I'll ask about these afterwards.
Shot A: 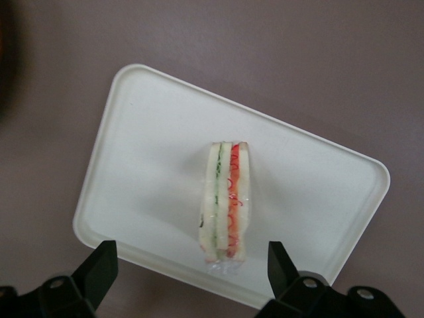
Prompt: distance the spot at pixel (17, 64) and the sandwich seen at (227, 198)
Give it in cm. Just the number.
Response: 31.7

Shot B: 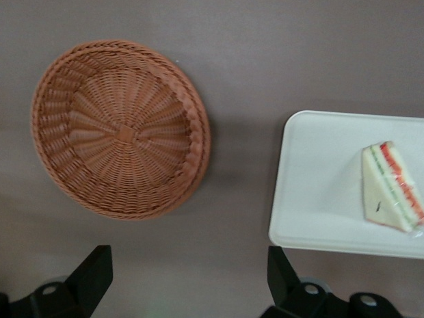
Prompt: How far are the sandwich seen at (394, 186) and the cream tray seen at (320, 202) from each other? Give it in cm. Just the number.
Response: 12.1

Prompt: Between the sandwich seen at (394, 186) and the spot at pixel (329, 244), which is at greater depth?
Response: spot at pixel (329, 244)

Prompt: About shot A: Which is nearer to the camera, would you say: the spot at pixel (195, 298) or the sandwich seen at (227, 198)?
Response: sandwich seen at (227, 198)

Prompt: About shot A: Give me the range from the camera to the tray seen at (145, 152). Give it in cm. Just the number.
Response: 34.5

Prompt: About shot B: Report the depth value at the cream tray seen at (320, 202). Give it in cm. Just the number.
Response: 49.2

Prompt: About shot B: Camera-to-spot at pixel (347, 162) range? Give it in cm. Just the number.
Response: 46.7

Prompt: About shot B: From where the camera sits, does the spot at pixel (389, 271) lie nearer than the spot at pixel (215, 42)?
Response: no

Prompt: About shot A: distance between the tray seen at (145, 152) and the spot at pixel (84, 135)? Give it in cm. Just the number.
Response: 8.7

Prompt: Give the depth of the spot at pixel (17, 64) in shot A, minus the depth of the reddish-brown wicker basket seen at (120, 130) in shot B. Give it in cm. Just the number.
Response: -13.4

